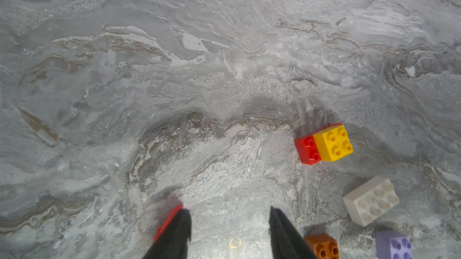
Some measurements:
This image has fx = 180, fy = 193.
Input: If the camera had to face the yellow brick at pixel (331, 139) squarely, which way would it rotate, right or left?
Output: right
Input: If a loop walks image rows from top to bottom, which of the orange brick at pixel (322, 243) or the yellow brick at pixel (331, 139) does it hit last?
Output: the orange brick
Input: If you rotated this photo by 180 degrees, would the orange brick at pixel (322, 243) be the higher of the two, compared with the yellow brick at pixel (331, 139)?
Output: yes
